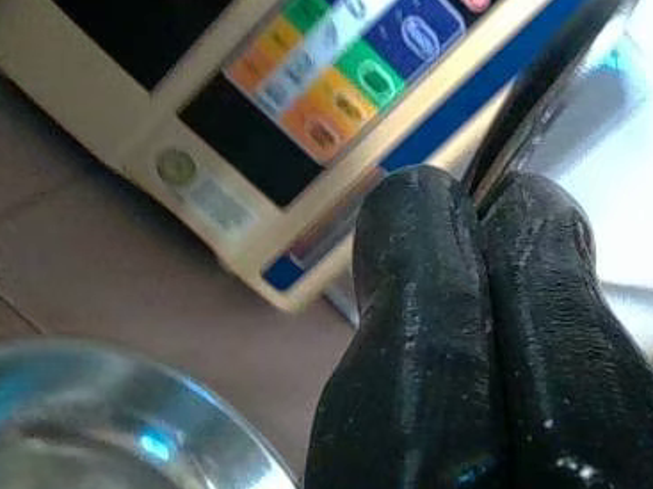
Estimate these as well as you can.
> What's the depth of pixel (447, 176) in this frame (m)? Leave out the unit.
0.095
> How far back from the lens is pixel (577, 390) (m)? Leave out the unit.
0.060
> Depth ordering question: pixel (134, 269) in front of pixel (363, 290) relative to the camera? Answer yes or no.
no
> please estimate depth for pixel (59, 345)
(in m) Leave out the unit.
0.243
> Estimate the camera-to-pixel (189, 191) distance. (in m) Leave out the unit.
0.358
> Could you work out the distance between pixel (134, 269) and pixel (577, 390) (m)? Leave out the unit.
0.318
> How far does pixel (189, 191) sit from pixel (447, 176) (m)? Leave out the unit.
0.276
